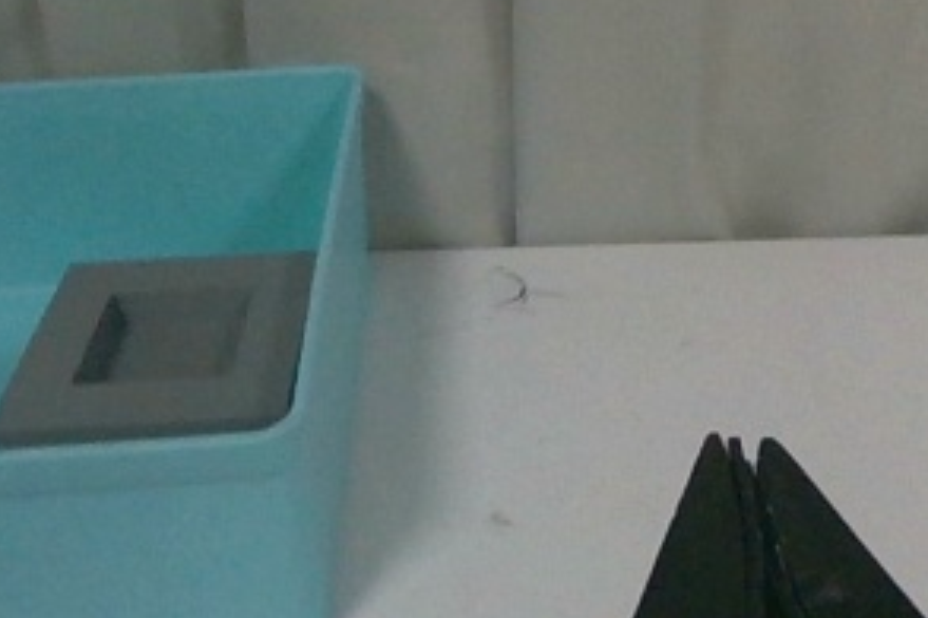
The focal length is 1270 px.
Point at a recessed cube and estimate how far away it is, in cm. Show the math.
Position in the image: (150, 347)
Edges: (24, 357), (302, 338)
Apparent size = sqrt((302 - 24)^2 + (357 - 338)^2) = 279 px
True size ≈ 8.9 cm
Distance from the camera = focal length * true size / apparent size = 1270 * 8.9 / 279 = 40.5 cm
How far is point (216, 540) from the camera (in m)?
0.364
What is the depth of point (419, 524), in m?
0.454
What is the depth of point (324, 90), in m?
0.542
